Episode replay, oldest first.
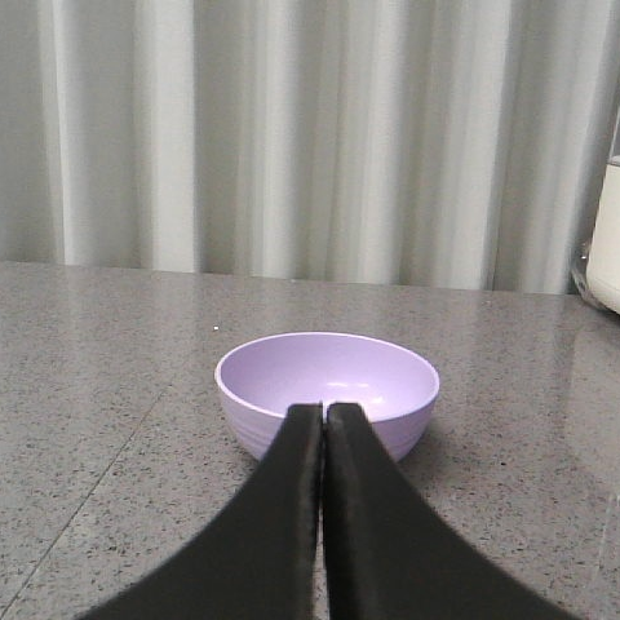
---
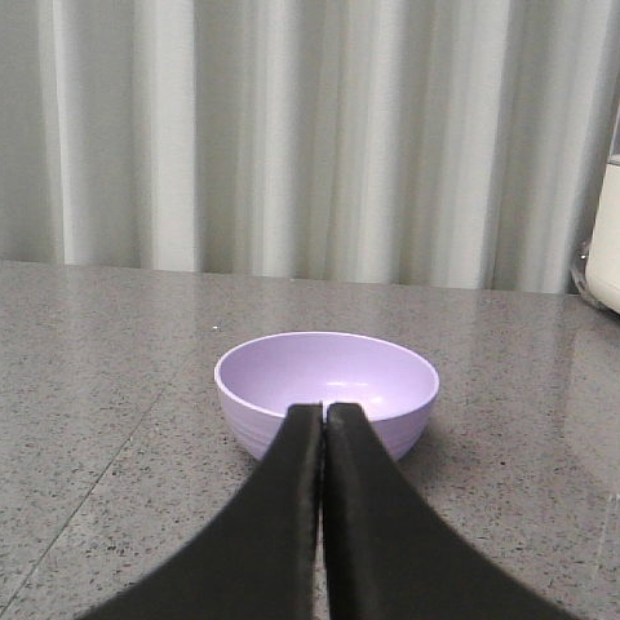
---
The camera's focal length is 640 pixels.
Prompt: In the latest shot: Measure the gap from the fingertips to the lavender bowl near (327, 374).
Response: ~31.6 cm

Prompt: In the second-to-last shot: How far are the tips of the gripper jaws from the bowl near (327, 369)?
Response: ~31.7 cm

